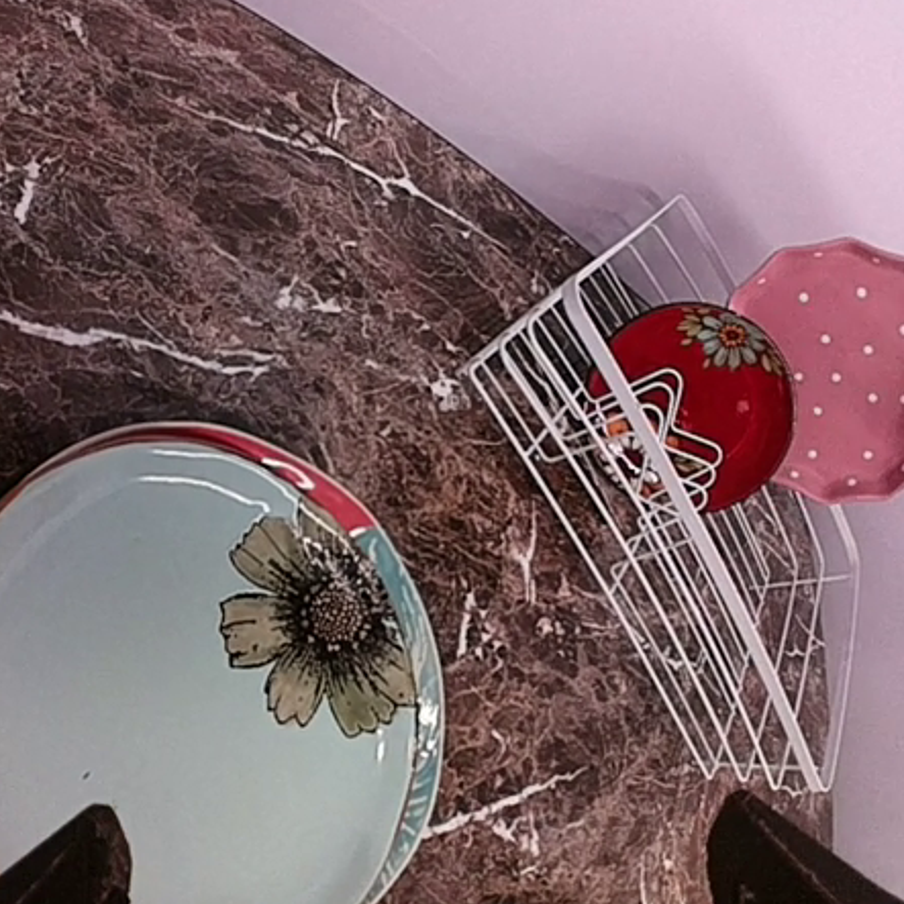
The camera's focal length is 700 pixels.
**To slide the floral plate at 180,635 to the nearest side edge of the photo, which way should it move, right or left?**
left

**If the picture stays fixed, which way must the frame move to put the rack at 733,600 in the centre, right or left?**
right

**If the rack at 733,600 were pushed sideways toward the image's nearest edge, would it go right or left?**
right

